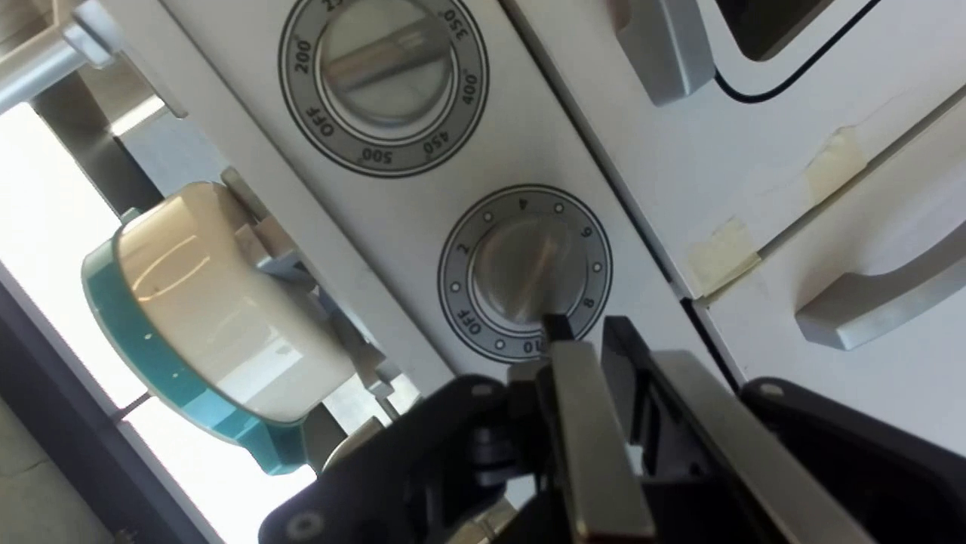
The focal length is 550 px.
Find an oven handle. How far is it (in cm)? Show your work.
Position in the image: (662, 36)
Edge pixels: (628, 57), (706, 34)
Size in the image = √((706 - 628)² + (57 - 34)²) = 81 px
Actual size ≈ 2.2 cm
Distance = focal length · actual size / size in the image = 550 · 2.2 / 81 = 14.9 cm
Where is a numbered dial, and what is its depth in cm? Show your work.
Position in the image: (383, 57)
Edge pixels: (283, 88), (487, 88)
Size in the image = 487 - 283 = 204 px
Actual size ≈ 5.5 cm
Distance = focal length · actual size / size in the image = 550 · 5.5 / 204 = 14.8 cm
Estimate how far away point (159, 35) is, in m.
0.135
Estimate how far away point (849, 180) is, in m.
0.195
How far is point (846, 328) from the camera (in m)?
0.180
